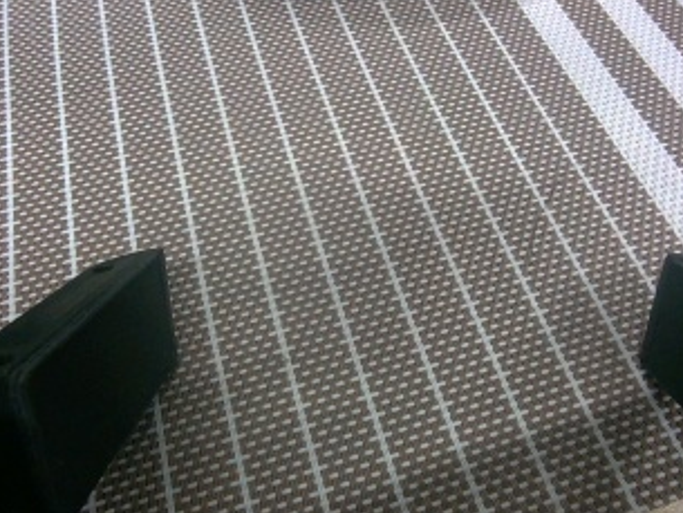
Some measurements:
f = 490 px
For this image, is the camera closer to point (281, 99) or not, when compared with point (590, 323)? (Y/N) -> N.
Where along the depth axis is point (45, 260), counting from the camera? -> 10.7 centimeters.
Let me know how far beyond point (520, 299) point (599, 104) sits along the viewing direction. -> 2.1 centimeters.
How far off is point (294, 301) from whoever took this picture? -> 10.1 centimeters.
